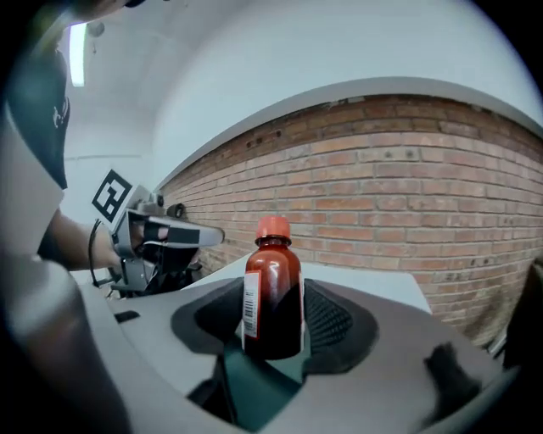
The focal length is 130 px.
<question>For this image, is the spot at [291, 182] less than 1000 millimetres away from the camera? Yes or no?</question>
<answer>Yes</answer>
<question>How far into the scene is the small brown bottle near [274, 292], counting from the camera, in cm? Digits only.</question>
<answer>8.9</answer>
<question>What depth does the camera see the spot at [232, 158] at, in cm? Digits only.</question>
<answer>74.8</answer>
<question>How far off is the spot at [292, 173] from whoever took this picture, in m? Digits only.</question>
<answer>0.559</answer>
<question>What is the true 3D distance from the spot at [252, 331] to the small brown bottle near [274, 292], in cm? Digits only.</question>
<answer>4.2</answer>
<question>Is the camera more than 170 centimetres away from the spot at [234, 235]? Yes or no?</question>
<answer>No</answer>
